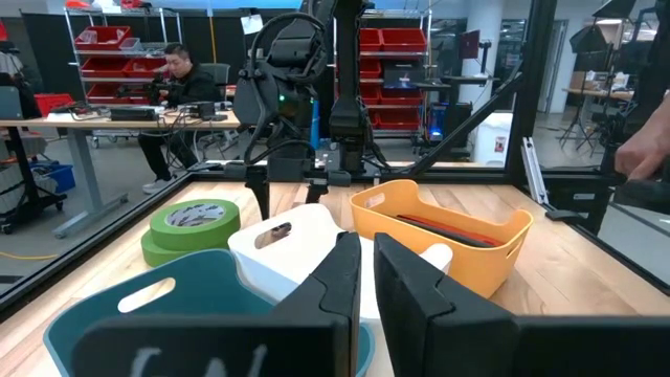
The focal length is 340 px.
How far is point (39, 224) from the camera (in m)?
2.453
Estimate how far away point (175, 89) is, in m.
2.557
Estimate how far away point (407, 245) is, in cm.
38.9
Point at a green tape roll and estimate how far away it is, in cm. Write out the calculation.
Location: (194, 225)
Endpoints: (151, 229), (238, 221)
Apparent size = √((238 - 151)² + (229 - 221)²) = 87 px
Real size ≈ 11.0 cm
Distance from the camera = focal length × real size / apparent size = 340 × 11.0 / 87 = 43.0 cm
